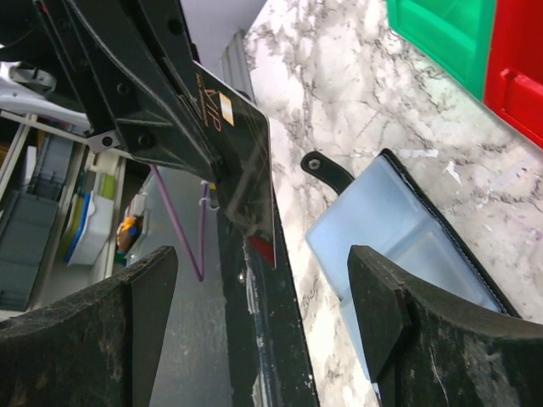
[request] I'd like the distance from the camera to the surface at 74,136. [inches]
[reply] 96.5 in.
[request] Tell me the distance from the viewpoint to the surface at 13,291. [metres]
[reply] 1.681 m.
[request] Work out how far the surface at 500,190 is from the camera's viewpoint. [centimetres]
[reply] 20.9 cm.
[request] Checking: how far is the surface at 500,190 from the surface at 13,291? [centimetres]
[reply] 201.1 cm.
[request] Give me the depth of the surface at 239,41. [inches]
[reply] 26.2 in.
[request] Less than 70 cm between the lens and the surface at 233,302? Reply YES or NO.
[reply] YES.
